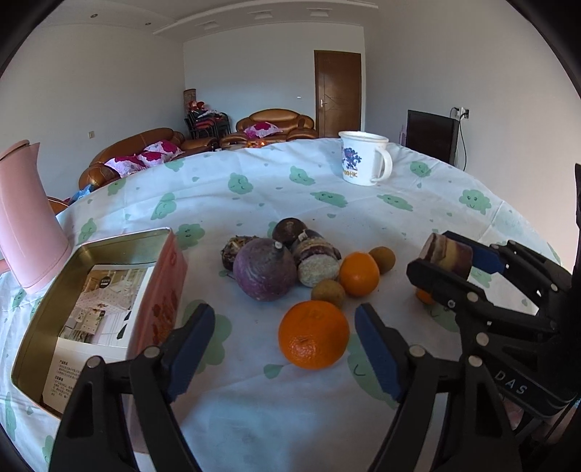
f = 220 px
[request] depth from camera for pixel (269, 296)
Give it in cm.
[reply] 16.9cm.
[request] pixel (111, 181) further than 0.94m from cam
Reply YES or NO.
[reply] YES.
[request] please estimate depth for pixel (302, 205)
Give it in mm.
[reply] 324mm.
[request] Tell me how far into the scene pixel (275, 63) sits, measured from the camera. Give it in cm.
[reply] 306.0cm.
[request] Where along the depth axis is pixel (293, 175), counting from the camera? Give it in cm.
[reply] 43.1cm.
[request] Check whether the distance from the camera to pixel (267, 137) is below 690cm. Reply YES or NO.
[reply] YES.
